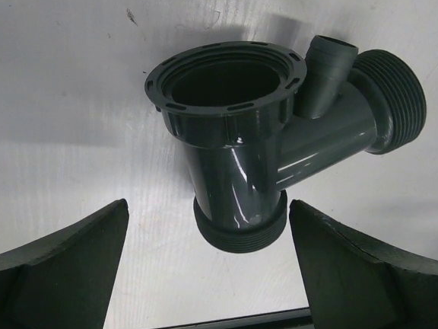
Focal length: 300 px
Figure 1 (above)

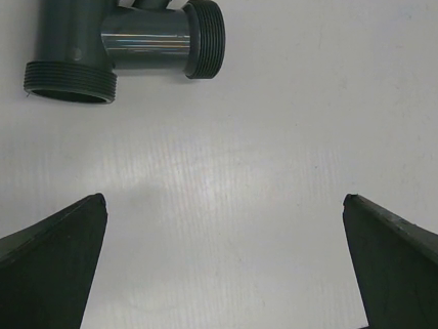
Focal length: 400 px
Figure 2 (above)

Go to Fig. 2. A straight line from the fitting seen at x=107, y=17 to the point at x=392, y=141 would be 286 mm long.
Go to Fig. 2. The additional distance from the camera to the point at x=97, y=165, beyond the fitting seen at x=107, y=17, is 44 mm.
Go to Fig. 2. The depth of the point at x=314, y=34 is 366 mm.
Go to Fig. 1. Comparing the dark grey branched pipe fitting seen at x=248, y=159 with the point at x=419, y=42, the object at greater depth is the point at x=419, y=42.
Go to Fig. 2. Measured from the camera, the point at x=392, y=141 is 392 mm away.
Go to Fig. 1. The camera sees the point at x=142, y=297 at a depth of 258 mm.
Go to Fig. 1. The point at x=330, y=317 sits 101 mm from the camera.
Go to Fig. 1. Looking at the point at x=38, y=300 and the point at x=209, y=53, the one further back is the point at x=209, y=53.
